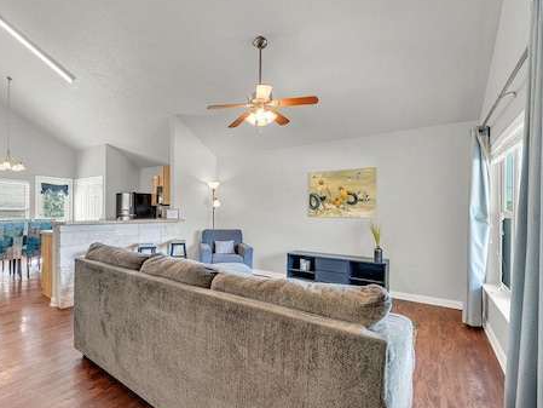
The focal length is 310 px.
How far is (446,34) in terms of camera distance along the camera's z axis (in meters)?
3.32

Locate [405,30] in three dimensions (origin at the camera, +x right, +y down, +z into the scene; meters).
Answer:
(1.26, -1.67, 3.31)

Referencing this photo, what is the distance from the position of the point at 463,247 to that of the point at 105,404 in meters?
4.50

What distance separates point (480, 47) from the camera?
345 centimetres

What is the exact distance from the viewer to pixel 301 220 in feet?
18.4

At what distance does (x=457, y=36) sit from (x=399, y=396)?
10.9ft

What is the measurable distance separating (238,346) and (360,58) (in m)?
3.41

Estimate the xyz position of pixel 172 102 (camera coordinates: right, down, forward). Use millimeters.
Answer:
(-1657, -1664, 4956)

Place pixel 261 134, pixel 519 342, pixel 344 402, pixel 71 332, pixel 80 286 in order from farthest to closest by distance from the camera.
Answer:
pixel 261 134 > pixel 71 332 > pixel 80 286 > pixel 519 342 > pixel 344 402

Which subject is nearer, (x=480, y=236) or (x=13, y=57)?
(x=480, y=236)

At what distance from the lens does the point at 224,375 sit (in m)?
1.46

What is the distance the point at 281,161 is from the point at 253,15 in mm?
2828

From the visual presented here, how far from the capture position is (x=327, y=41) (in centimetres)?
351

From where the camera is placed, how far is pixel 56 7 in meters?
3.60

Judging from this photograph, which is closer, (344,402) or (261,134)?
(344,402)

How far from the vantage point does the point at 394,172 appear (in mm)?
4950

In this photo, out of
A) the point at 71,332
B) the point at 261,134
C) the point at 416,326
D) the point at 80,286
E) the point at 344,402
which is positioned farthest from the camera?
the point at 261,134

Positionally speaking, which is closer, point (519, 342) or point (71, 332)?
point (519, 342)

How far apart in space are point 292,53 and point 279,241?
3.21 meters

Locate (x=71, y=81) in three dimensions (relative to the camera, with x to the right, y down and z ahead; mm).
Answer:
(-3442, -2101, 4933)

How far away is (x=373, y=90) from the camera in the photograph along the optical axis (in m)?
4.18

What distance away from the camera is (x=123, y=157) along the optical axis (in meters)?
7.38

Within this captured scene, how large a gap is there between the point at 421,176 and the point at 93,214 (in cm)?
718
